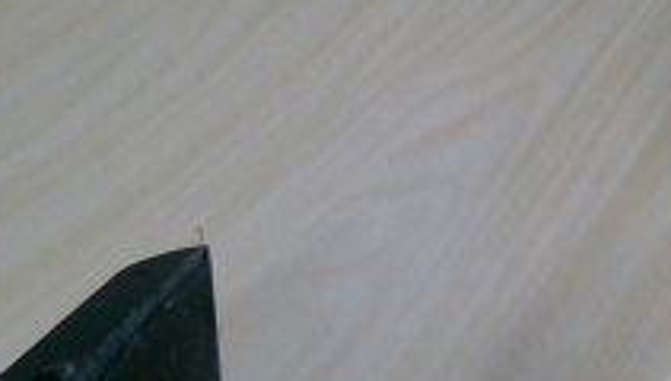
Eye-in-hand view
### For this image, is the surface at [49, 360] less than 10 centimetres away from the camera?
yes

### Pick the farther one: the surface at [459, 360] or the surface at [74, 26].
the surface at [74, 26]

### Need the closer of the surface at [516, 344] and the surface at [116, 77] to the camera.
the surface at [516, 344]

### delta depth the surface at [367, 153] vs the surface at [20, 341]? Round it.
~4 centimetres

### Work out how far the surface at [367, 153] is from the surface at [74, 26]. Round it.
~14 centimetres

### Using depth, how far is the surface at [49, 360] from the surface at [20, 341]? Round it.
~16 centimetres

